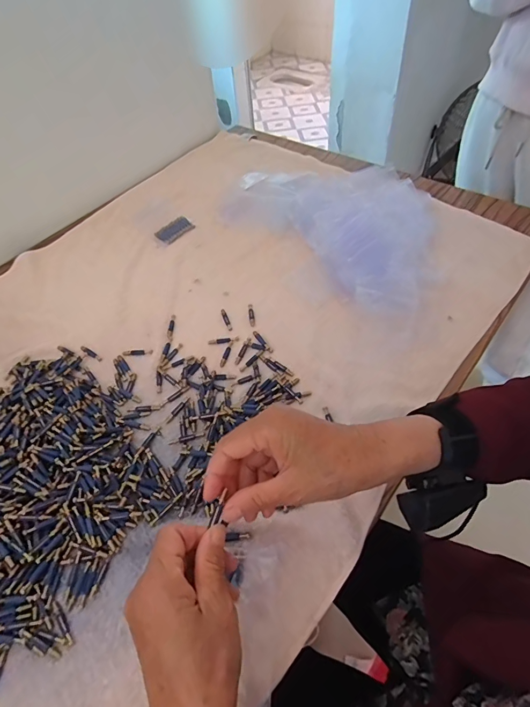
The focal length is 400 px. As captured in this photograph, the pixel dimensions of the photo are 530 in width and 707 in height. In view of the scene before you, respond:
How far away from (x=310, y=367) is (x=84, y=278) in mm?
379

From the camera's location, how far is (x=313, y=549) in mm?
360

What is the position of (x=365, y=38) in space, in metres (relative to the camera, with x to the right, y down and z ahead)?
(0.326, -1.024, 1.307)

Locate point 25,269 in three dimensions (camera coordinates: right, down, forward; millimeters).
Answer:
(-378, -133, 633)

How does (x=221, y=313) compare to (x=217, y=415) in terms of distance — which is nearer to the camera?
(x=217, y=415)

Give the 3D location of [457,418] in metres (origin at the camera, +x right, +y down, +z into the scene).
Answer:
(0.144, 0.049, 0.300)

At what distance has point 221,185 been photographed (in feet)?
2.41

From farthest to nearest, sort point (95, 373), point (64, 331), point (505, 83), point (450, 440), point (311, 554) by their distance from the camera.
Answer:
point (505, 83) > point (64, 331) > point (95, 373) > point (311, 554) > point (450, 440)

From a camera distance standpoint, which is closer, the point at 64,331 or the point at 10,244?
the point at 64,331

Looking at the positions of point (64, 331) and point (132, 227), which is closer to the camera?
point (64, 331)

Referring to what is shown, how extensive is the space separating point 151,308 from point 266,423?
1.170 feet

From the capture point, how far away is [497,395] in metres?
0.32

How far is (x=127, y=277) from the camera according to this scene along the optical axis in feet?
2.02

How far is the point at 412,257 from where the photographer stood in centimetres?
55.0

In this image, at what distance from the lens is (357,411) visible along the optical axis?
1.447 feet

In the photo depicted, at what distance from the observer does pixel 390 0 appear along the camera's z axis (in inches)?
46.59

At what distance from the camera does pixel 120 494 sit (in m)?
0.40

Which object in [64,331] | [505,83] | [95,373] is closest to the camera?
[95,373]

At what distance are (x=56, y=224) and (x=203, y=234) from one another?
0.786ft

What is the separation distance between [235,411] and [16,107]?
54.2 cm

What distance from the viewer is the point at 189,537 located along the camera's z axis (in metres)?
0.28

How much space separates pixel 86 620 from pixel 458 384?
0.44 metres

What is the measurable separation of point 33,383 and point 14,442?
8.6cm
